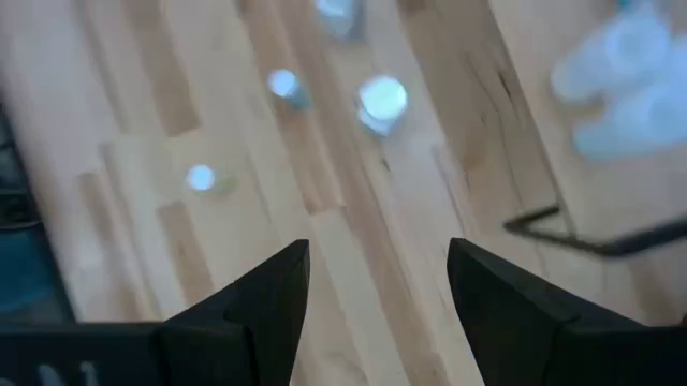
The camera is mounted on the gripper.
**Does moving the white cap @ 201,175 rightward, as the camera sees it, eat into the gap between it and the white bottle @ 618,58?**
yes

**When pixel columns are numbered from the right, which object has the smaller column index, the white cap @ 201,175 or the white bottle @ 618,58?**
the white bottle

**If the items were listed from top to bottom as they appear in the image, would the white cap @ 201,175 come before the white bottle @ 618,58?**
no

**If a lamp at the camera lit two equally pale objects, which would get less light, the white cap @ 201,175 or the white bottle @ 618,58?**
the white cap

**Towing the white cap @ 201,175 and the white bottle @ 618,58 away from the lens together, is the white cap @ 201,175 the trailing one?**
no

